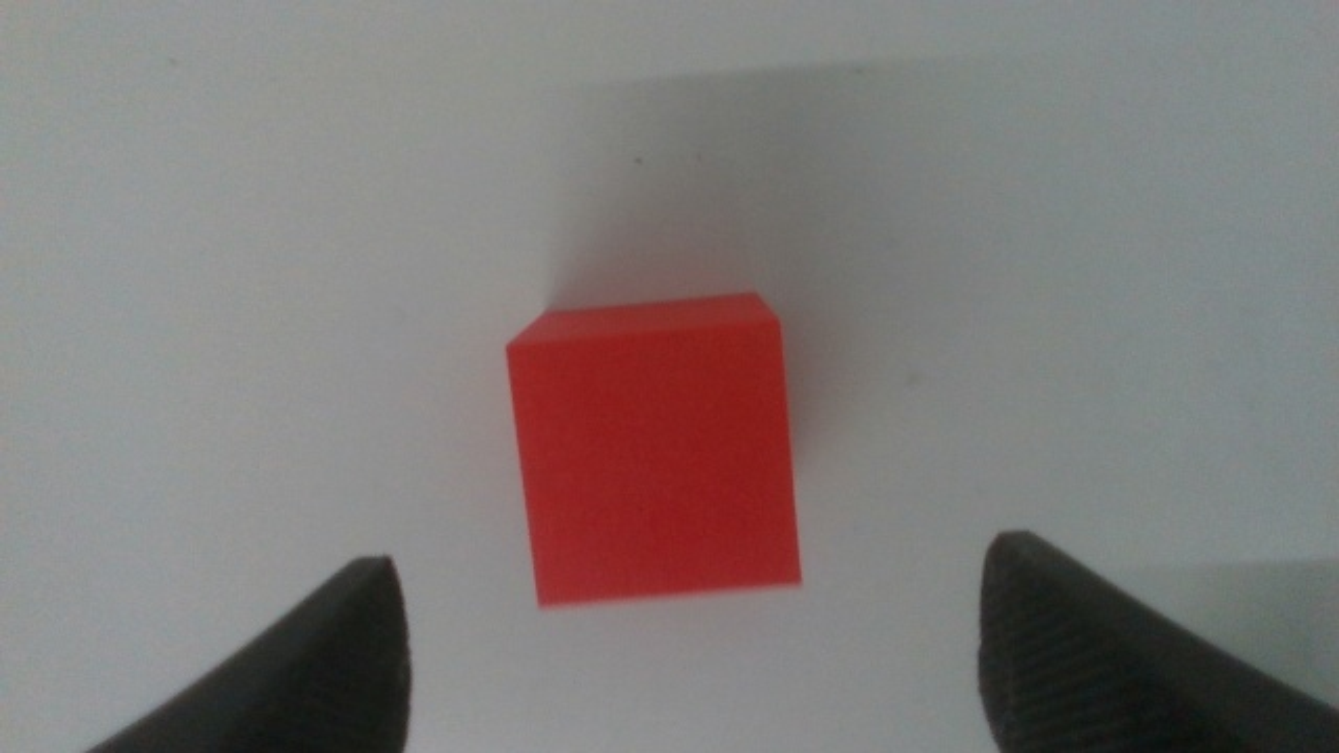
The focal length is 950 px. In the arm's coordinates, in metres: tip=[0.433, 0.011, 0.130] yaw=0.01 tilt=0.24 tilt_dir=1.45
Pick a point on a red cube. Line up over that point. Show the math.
Red cube: at (649, 383)
Where the gripper would land: (684, 519)
Offset right in the picture ≈ -0.006 m
Offset up in the picture ≈ 0.024 m
Picture right, in the arm's axes = (cos(yaw), sin(yaw)) = (cos(0.01), sin(0.01)) = (1.000, 0.010)
Picture up, in the arm's axes = (-sin(yaw), cos(yaw)) = (-0.010, 1.000)
Move = offset right × picture right + offset up × picture up = -0.006 × (1.000, 0.010) + 0.024 × (-0.010, 1.000) = (-0.006, 0.024) m
New position = tip + move = (0.433, 0.011) + (-0.006, 0.024) = (0.427, 0.035) m
Length of the move = √((-0.006)² + 0.024²) = 0.025 m
Lined up to begin with (within 0.02 m)? 0.025 ≥ 0.02, so no
